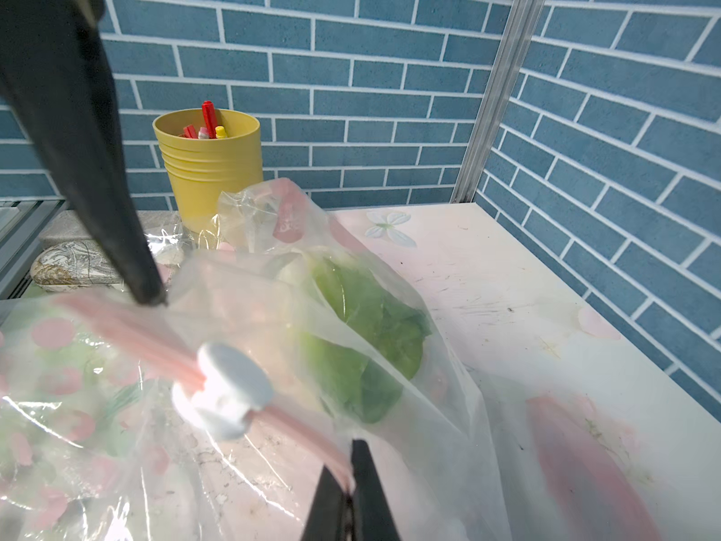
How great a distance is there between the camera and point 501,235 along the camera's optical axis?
57.7 centimetres

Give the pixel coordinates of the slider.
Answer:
(227, 388)

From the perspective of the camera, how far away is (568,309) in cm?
44.2

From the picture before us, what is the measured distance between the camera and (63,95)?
66 mm

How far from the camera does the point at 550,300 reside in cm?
45.4

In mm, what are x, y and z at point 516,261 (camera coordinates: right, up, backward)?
(255, 13, -518)

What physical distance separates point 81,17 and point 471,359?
37.1 cm

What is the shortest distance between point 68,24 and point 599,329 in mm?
529

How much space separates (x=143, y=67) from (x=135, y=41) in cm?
2.7

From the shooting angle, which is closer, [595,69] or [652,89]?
[652,89]

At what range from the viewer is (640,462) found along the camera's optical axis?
0.287 m

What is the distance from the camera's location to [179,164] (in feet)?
1.030

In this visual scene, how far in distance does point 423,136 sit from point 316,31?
0.248m

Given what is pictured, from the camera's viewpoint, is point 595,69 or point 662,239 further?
point 595,69

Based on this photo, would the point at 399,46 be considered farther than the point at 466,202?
No

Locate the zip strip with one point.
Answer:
(128, 323)

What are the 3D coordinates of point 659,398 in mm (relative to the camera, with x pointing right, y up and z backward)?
(323, -130, -346)

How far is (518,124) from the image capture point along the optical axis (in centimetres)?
55.3

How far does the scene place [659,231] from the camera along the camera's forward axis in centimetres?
38.2
